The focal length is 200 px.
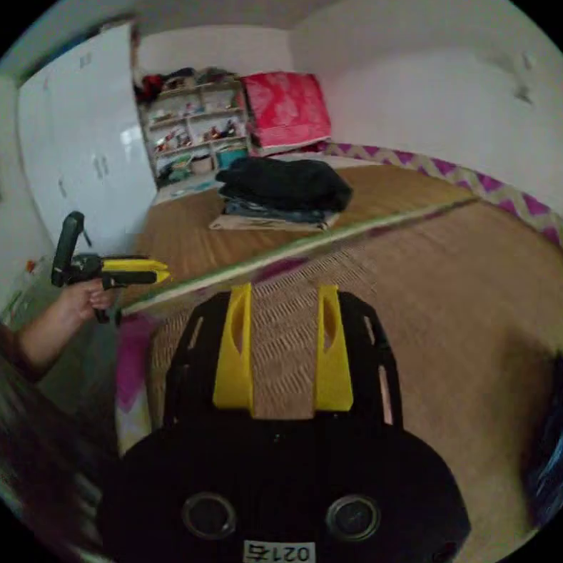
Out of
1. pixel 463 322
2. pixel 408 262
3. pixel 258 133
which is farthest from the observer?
pixel 258 133

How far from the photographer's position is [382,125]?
67.08 inches

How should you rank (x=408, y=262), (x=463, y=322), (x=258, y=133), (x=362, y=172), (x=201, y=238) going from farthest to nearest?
(x=258, y=133)
(x=362, y=172)
(x=201, y=238)
(x=408, y=262)
(x=463, y=322)

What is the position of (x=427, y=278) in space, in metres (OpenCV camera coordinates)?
(0.417, -0.009, 0.492)

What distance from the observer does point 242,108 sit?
213.3cm

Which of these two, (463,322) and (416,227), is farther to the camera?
(416,227)

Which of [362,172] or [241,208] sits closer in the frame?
[241,208]

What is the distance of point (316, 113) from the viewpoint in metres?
2.200

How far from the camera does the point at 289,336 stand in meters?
0.399

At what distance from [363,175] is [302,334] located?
4.992ft

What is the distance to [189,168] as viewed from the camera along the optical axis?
7.847 feet

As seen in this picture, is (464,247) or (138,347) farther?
(464,247)

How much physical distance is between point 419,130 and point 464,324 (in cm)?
210.5

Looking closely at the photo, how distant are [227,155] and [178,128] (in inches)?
32.07

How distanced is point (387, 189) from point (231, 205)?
3.200 feet

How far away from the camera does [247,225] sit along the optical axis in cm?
74.6

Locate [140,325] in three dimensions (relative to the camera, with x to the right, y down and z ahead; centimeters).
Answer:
(-37.0, 11.3, 45.3)

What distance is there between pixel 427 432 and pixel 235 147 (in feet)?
10.683

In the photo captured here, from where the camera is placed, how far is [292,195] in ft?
2.073

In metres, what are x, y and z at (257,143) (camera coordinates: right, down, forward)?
(-0.336, -1.851, 2.348)

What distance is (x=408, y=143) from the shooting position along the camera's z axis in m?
1.560

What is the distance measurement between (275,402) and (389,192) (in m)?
1.250

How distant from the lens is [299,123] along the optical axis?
2230mm
